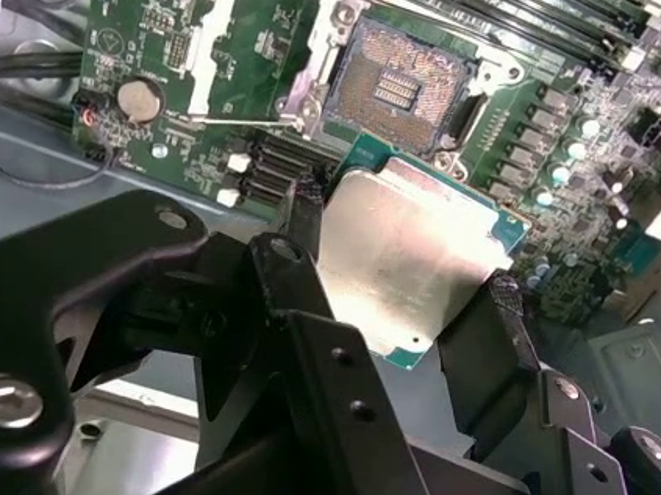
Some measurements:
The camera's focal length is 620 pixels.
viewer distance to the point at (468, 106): 30 centimeters
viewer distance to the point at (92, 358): 10 centimeters
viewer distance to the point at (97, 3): 29 centimeters
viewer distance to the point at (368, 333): 15 centimeters
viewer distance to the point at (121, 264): 9 centimeters
